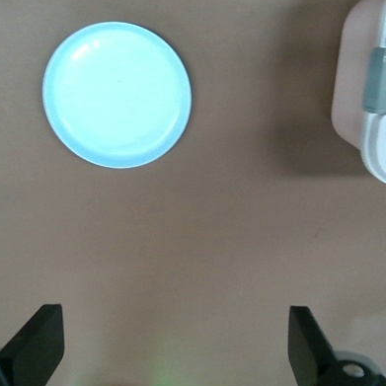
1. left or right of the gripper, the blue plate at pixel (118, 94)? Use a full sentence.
The side of the gripper that the blue plate at pixel (118, 94) is on is the left.
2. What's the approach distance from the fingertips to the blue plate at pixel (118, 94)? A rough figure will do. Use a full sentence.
Moving straight along its axis, the tool tip reaches the level of the blue plate at pixel (118, 94) after 35 cm.
